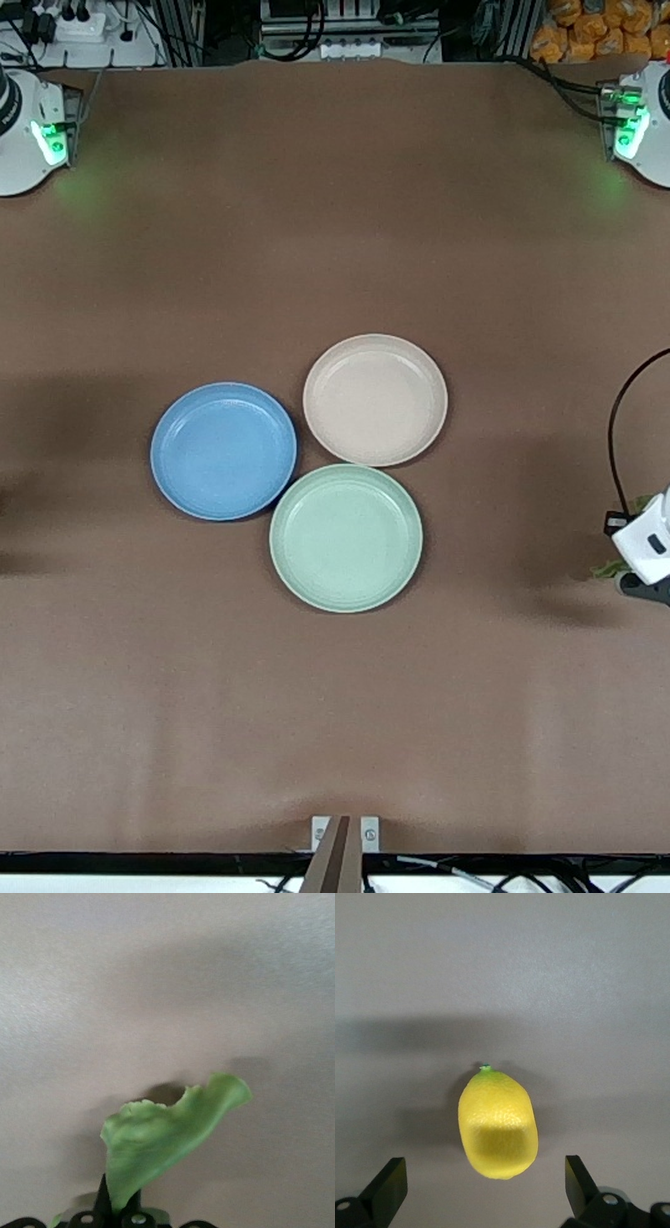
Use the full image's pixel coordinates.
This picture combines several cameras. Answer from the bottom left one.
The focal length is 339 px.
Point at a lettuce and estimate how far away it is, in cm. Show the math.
Location: (166, 1135)
Opposite edges: (105, 1171), (224, 1073)
Size in pixels = sqrt((224 - 105)^2 + (1171 - 1073)^2) = 154 px
True size: about 6.6 cm
Depth = focal length * true size / size in pixels = 339 * 6.6 / 154 = 14.5 cm
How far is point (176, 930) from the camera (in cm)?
15.2
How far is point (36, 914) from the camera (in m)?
0.152
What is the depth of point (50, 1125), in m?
0.174
